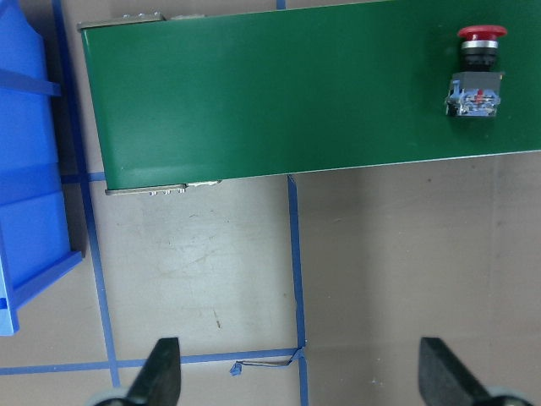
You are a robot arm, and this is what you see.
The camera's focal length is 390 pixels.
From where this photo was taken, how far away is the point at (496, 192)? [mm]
464mm
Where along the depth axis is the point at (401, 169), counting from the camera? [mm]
457mm
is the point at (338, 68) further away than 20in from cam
no
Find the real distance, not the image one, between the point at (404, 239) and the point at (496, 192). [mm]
121mm
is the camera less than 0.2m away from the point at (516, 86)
no
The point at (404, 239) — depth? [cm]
47.3cm
